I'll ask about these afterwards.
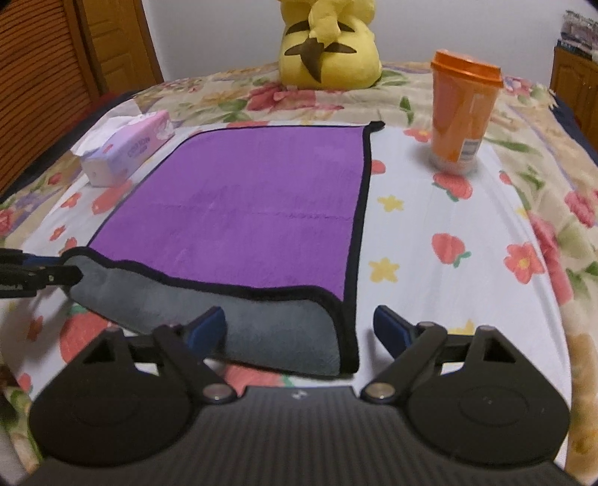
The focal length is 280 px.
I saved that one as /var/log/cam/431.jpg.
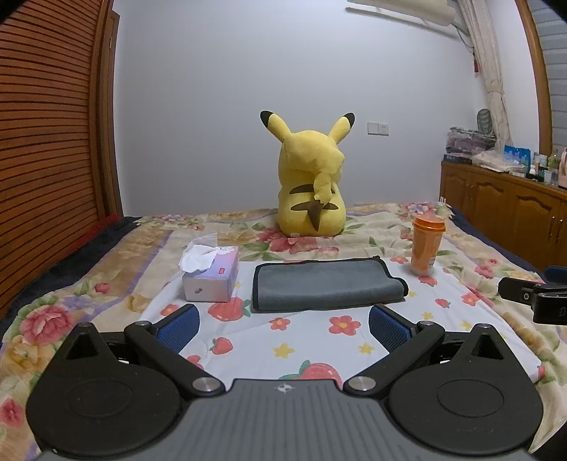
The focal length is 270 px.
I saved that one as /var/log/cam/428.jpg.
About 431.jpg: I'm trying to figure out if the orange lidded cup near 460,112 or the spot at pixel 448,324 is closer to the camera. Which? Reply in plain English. The spot at pixel 448,324 is in front.
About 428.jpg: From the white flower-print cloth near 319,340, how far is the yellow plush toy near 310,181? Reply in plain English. ~22.5 in
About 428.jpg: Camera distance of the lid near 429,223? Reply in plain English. Looks like 20.9 in.
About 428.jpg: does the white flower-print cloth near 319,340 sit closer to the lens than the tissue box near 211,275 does yep
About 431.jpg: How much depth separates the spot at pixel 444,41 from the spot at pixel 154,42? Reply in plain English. Around 11.0 in, I think.
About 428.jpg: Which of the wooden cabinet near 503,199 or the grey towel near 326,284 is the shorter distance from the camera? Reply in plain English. Pretty sure it's the grey towel.
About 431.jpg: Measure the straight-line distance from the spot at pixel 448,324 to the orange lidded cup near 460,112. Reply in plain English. Estimated: 8.1 in.
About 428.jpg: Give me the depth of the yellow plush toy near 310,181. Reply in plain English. Close to 32.9 in.
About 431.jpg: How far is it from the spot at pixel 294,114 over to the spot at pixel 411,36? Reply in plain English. Best guess: 48.2 in.
